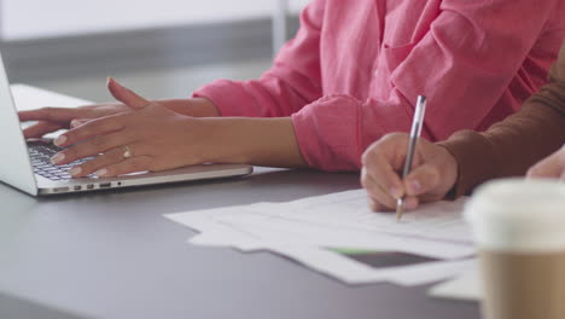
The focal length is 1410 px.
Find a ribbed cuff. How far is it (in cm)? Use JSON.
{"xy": [471, 161], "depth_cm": 152.9}
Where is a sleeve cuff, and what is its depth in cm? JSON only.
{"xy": [330, 133], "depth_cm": 168.0}
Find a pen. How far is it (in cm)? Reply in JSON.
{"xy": [412, 146], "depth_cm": 144.9}
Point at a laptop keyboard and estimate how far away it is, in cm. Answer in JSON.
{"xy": [46, 164], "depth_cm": 170.0}
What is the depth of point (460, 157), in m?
1.525
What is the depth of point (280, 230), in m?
1.402
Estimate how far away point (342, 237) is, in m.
1.364
